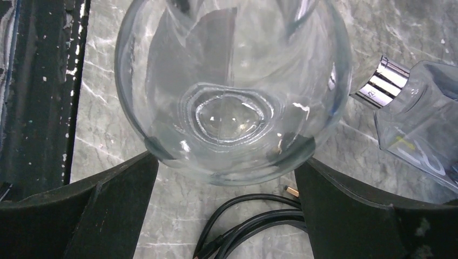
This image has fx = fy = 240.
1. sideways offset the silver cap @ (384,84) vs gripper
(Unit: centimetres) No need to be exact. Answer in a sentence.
The arm's lateral step to align the jaws with the silver cap @ (384,84) is 10 centimetres to the right.
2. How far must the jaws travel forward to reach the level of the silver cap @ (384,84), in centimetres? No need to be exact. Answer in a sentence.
The axial distance from the jaws to the silver cap @ (384,84) is 3 centimetres.
